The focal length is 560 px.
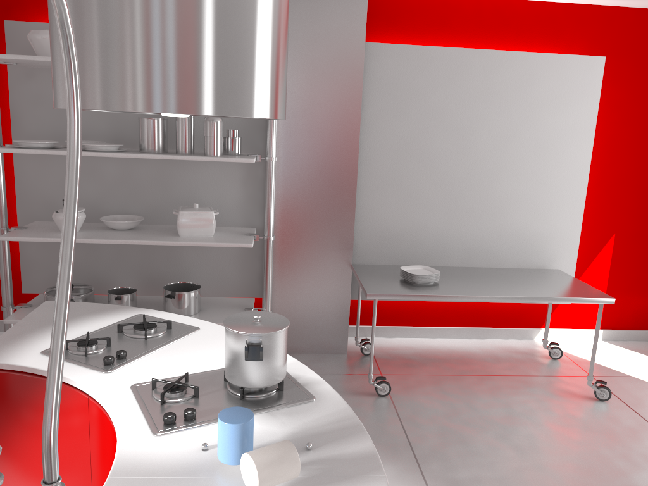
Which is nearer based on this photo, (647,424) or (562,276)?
(647,424)

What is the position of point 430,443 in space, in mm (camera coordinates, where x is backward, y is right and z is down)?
(-3011, 572, 1075)

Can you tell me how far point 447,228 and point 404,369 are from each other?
3.47ft

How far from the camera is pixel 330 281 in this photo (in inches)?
158

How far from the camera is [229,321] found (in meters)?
1.60

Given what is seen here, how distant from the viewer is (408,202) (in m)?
4.00

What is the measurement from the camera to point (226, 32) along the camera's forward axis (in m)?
1.35

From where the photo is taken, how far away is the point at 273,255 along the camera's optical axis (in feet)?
12.1

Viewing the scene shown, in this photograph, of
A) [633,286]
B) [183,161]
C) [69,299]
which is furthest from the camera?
[633,286]

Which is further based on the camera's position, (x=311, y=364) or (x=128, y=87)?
(x=311, y=364)

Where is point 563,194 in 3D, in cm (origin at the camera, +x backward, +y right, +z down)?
(-408, 174, -35)

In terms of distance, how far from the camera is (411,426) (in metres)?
3.18

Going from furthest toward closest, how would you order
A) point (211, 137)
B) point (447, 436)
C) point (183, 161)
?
point (183, 161) > point (211, 137) > point (447, 436)

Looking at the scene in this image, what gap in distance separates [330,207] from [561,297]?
159 centimetres

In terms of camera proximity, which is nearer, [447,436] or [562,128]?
[447,436]

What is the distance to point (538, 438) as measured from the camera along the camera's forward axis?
311cm

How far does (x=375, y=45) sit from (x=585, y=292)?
6.93 feet

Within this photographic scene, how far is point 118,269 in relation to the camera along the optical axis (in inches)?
155

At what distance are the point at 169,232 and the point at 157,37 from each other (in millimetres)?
2421

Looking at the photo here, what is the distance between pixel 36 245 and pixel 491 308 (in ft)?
11.3

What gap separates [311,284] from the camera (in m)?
4.00

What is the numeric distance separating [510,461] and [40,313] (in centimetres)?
233

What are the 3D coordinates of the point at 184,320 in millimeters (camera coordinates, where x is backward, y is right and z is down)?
(-2166, -539, 299)
